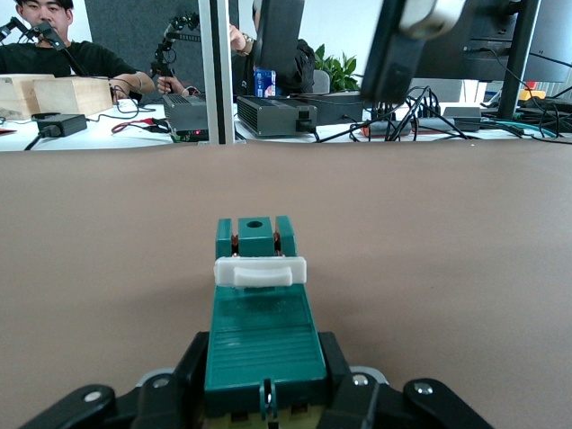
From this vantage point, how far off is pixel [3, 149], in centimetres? I'd say 55 centimetres.
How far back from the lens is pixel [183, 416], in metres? Estimated at 0.10 metres.
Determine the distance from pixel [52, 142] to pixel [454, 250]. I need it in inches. Around 26 inches.
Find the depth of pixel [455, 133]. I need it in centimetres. 71 centimetres or so.
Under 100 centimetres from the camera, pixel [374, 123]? Yes
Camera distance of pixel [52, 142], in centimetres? That's 61 centimetres.
